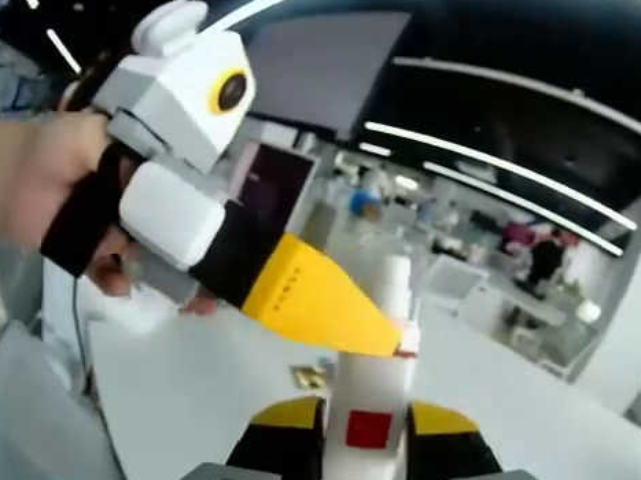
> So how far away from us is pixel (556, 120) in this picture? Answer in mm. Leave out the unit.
2264
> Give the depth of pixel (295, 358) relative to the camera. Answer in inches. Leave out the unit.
21.3
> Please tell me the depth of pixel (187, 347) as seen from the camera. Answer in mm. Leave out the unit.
461
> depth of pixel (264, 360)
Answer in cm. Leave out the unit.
50.8
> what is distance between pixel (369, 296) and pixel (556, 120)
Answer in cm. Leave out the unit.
364.1
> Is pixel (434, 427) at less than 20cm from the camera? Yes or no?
yes
